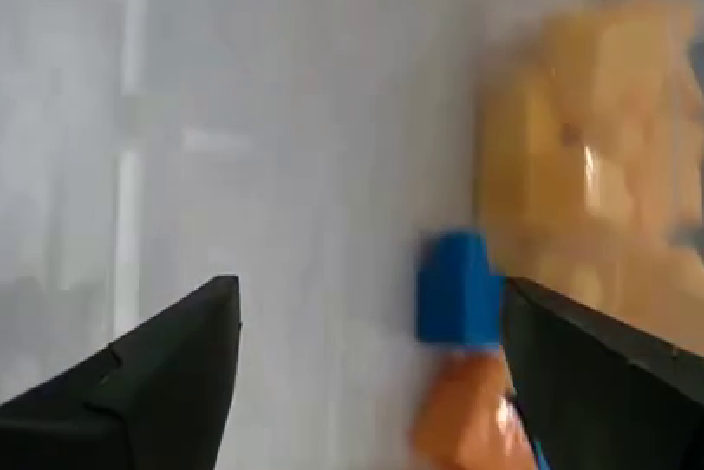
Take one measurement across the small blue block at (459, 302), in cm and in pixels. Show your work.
True span ≈ 5.5 cm
Opposite edges: (458, 344), (462, 232)
Apparent span = √((462 − 458)² + (344 − 232)²) = 112 px
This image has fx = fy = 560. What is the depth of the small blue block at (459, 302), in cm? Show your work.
Depth = focal length × true span ÷ apparent span = 560 × 5.5 ÷ 112 = 27.5 cm
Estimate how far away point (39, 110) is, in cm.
19.6
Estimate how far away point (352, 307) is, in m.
0.267
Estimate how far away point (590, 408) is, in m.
0.079
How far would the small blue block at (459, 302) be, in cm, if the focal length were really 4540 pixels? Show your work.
Depth = focal length × true span ÷ apparent span = 4540 × 5.5 ÷ 112 = 222.9 cm
